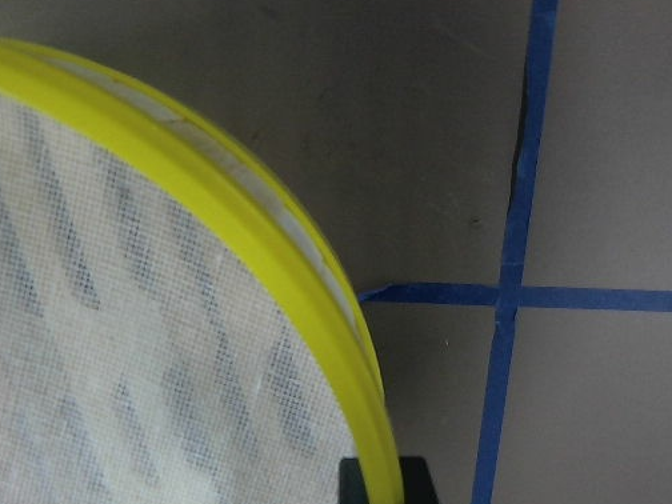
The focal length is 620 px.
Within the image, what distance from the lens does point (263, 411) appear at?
179 mm

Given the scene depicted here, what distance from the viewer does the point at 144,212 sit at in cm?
16.8

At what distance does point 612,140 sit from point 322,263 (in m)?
0.169

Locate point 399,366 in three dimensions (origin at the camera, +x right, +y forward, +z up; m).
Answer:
(0.029, 0.285, -0.053)

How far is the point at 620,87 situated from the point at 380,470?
19.6 centimetres

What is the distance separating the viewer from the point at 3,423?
197 millimetres

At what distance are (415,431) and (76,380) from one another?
16.5cm

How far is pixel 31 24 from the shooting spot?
9.63 inches

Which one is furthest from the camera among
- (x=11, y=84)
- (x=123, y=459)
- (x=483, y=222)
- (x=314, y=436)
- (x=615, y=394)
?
(x=615, y=394)

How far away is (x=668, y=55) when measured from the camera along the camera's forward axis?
246 millimetres

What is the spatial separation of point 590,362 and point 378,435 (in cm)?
18.7

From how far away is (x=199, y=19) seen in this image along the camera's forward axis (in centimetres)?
24.4

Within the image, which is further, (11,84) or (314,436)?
(314,436)

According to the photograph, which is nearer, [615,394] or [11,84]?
[11,84]

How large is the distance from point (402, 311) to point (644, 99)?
0.134 metres

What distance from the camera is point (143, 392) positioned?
188 mm

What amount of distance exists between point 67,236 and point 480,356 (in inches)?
7.37

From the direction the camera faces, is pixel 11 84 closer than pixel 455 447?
Yes

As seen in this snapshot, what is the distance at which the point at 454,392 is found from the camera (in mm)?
289

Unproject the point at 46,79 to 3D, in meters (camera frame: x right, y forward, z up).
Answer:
(-0.058, 0.124, 0.035)

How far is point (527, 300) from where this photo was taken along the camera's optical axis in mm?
276

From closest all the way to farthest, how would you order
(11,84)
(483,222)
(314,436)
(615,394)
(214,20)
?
(11,84), (314,436), (214,20), (483,222), (615,394)

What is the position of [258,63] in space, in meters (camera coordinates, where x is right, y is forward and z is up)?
(-0.031, 0.248, 0.076)
